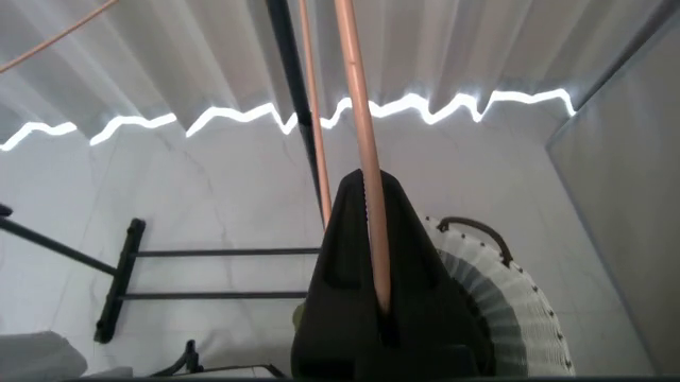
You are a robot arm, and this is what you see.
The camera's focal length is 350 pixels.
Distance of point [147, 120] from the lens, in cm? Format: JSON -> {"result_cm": 142.0}
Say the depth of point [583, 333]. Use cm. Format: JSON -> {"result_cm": 98.2}
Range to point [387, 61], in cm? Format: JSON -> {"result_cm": 118.7}
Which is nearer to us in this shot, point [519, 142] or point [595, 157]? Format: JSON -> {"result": "point [595, 157]"}
